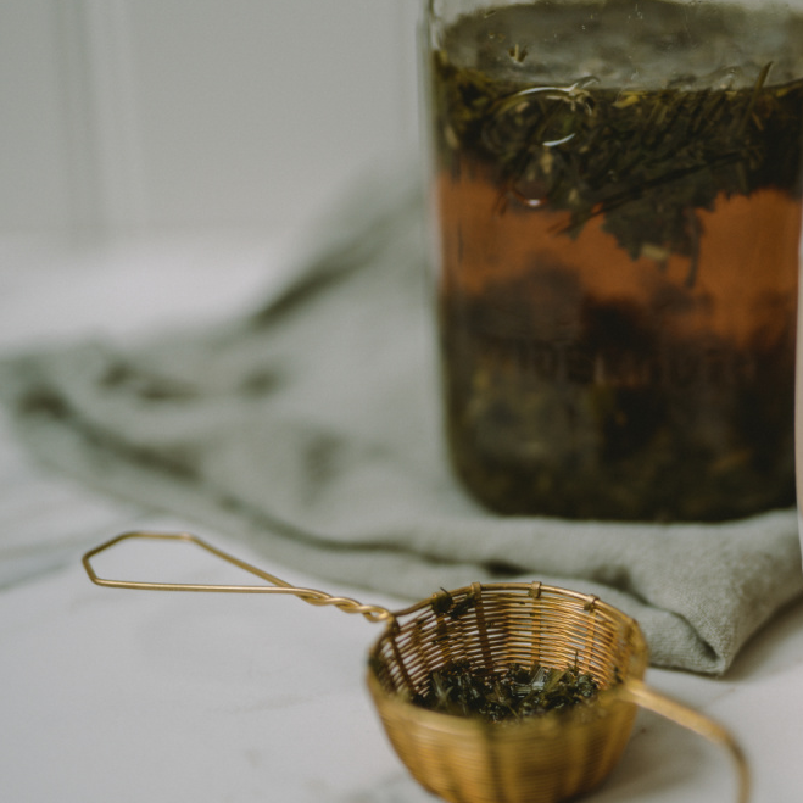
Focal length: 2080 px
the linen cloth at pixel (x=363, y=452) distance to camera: 0.60 meters
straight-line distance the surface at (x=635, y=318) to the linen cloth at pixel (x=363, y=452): 0.12 meters
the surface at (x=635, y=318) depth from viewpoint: 0.52 meters
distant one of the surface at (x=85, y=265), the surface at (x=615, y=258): the surface at (x=85, y=265)
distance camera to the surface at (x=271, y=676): 0.48 meters
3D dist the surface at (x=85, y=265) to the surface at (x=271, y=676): 0.31 meters
